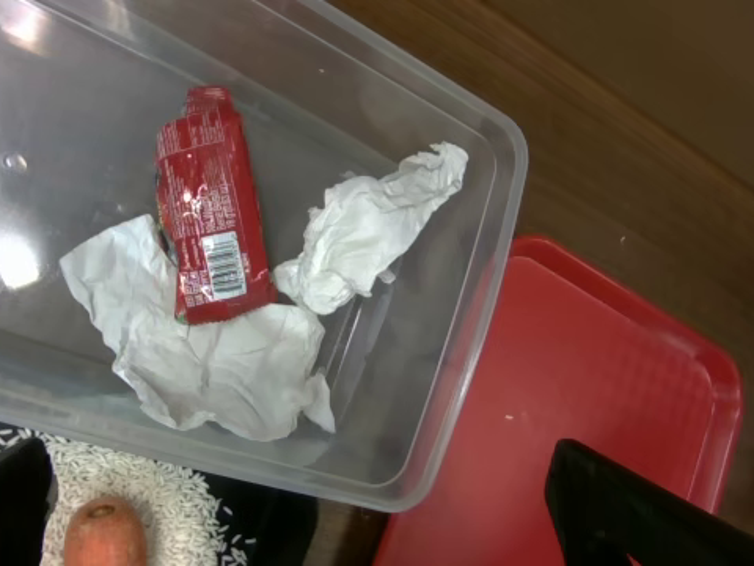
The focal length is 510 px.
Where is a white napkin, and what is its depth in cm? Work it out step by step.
Pixel: (220, 371)
Endpoints: (59, 262), (334, 427)
Size in the image = sqrt((334 - 59)^2 + (427 - 262)^2) = 321 px
True size: about 16.5 cm
Distance from the camera = focal length * true size / size in the image = 510 * 16.5 / 321 = 26.2 cm
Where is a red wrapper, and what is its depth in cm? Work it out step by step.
Pixel: (206, 197)
Endpoints: (185, 101), (228, 319)
Size in the image = sqrt((228 - 185)^2 + (319 - 101)^2) = 222 px
True size: about 11.5 cm
Distance from the camera = focal length * true size / size in the image = 510 * 11.5 / 222 = 26.4 cm
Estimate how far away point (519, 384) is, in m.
0.36
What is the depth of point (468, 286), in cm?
24.0
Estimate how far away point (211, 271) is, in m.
0.25
